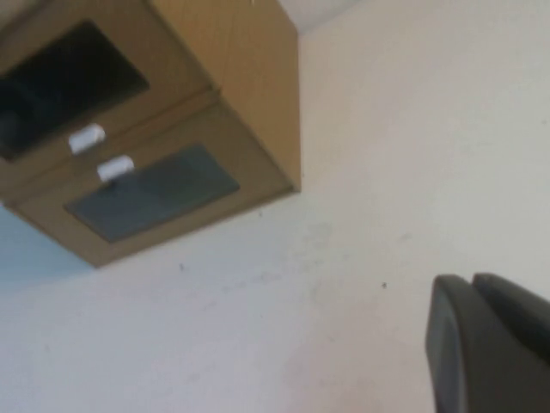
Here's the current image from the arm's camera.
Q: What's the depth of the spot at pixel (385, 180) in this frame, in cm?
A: ~47.2 cm.
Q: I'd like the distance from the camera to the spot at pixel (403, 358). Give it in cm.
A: ~35.7 cm.
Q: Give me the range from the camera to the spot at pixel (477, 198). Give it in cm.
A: ~40.5 cm.
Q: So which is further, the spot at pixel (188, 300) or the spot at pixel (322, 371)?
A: The spot at pixel (188, 300).
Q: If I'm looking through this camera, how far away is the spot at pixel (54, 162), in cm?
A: ~50.3 cm.
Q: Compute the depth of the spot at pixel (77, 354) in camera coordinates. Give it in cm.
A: ~56.4 cm.
